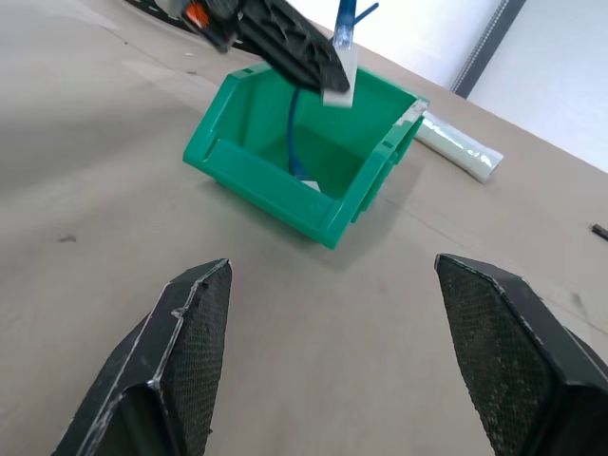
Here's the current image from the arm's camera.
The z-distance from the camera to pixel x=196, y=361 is 7 centimeters.
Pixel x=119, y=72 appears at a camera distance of 36 centimeters.
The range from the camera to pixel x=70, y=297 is 19 centimeters.
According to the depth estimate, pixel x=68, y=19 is 42 centimeters from the camera.
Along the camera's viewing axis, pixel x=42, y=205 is 22 centimeters out.
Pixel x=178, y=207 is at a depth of 25 centimeters.
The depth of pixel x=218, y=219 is 26 centimeters.
